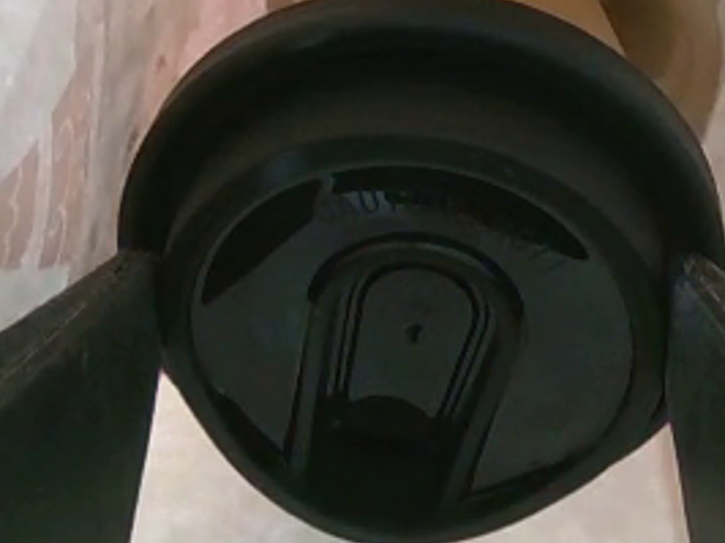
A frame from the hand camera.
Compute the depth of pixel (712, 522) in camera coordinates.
Approximately 11.2 cm.

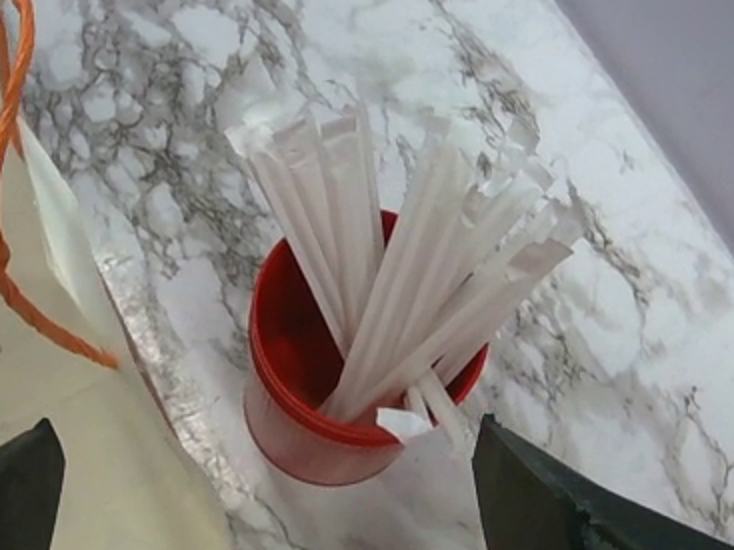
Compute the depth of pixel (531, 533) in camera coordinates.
Approximately 11.5 cm.

